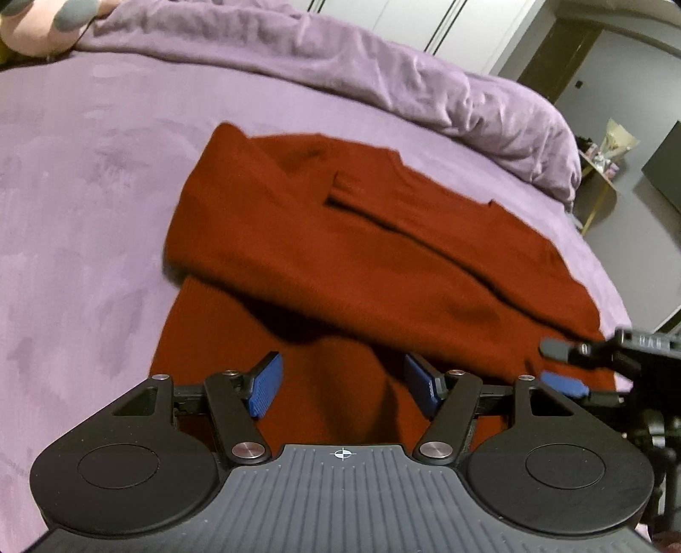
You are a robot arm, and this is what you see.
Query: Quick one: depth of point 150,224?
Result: The camera is 0.20 m from point 150,224.
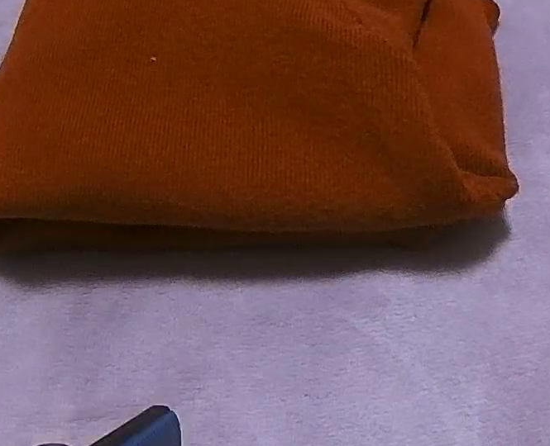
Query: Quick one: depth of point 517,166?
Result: The camera is 0.26 m from point 517,166.
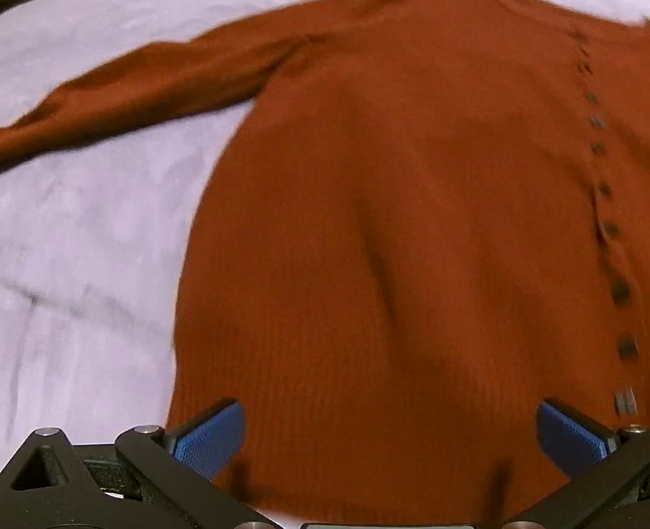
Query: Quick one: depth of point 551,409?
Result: The camera is 0.12 m from point 551,409.
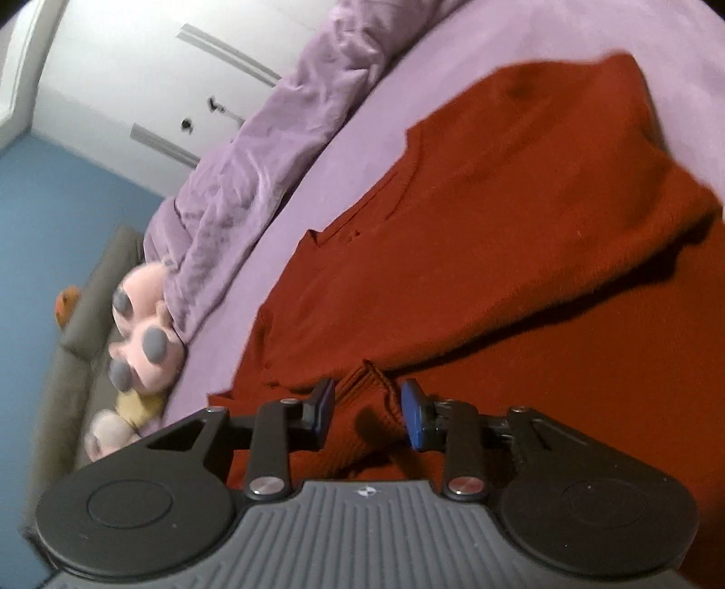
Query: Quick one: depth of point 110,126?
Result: The camera is 1.62 m from point 110,126.
